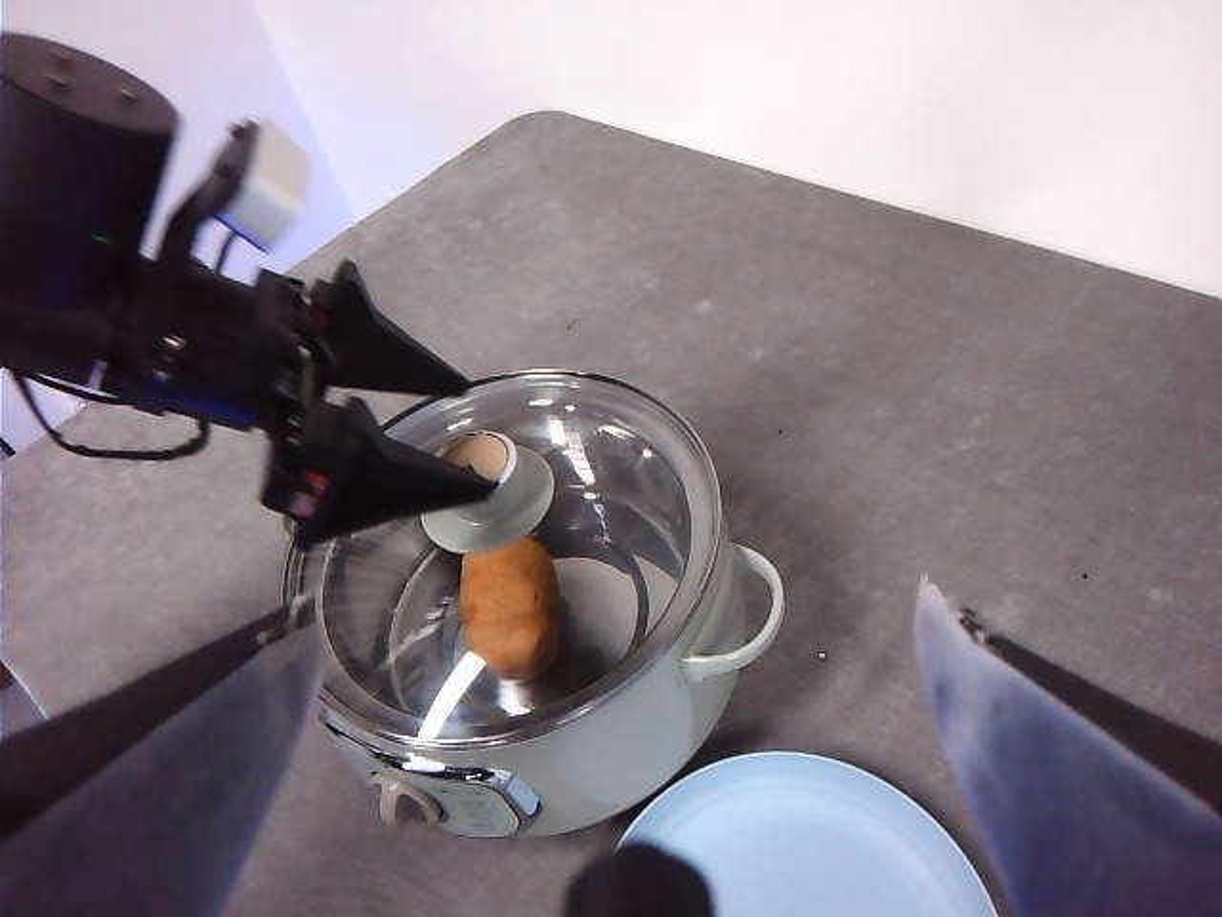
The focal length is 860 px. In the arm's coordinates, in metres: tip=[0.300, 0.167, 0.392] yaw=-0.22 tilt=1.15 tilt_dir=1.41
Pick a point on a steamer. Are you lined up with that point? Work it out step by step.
Steamer: at (575, 726)
Spot straight below the gripper: below the image
Error right in the image ≈ -0.052 m
Error up in the image ≈ 0.115 m
Image right, in the arm's axes = (cos(yaw), sin(yaw)) = (cos(-0.22), sin(-0.22)) = (0.976, -0.218)
Image up, in the arm's axes = (-sin(yaw), cos(yaw)) = (0.218, 0.976)
Move = error right × image right + error up × image up = -0.052 × (0.976, -0.218) + 0.115 × (0.218, 0.976) = (-0.026, 0.124) m
Target = tip + move = (0.300, 0.167) + (-0.026, 0.124) = (0.274, 0.291) m
Distance to move = √((-0.026)² + 0.124²) = 0.127 m
Lined up (within 0.02 m)? 0.127 ≥ 0.02, so no
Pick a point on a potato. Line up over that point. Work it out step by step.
Potato: at (512, 602)
Spot straight below the gripper: below the image
Error right in the image ≈ -0.094 m
Error up in the image ≈ 0.195 m
Image right, in the arm's axes = (cos(yaw), sin(yaw)) = (cos(-0.22), sin(-0.22)) = (0.976, -0.218)
Image up, in the arm's axes = (-sin(yaw), cos(yaw)) = (0.218, 0.976)
Move = error right × image right + error up × image up = -0.094 × (0.976, -0.218) + 0.195 × (0.218, 0.976) = (-0.049, 0.211) m
Target = tip + move = (0.300, 0.167) + (-0.049, 0.211) = (0.251, 0.378) m
Distance to move = √((-0.049)² + 0.211²) = 0.217 m
Lined up before moving (within 0.02 m)? 0.217 ≥ 0.02, so no
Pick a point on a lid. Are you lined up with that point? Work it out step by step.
Lid: at (611, 480)
Spot straight below the gripper: below the image
Error right in the image ≈ -0.042 m
Error up in the image ≈ 0.291 m
Image right, in the arm's axes = (cos(yaw), sin(yaw)) = (cos(-0.22), sin(-0.22)) = (0.976, -0.218)
Image up, in the arm's axes = (-sin(yaw), cos(yaw)) = (0.218, 0.976)
Move = error right × image right + error up × image up = -0.042 × (0.976, -0.218) + 0.291 × (0.218, 0.976) = (0.022, 0.293) m
Target = tip + move = (0.300, 0.167) + (0.022, 0.293) = (0.322, 0.460) m
Distance to move = √(0.022² + 0.293²) = 0.294 m
Lined up (within 0.02 m)? 0.294 ≥ 0.02, so no
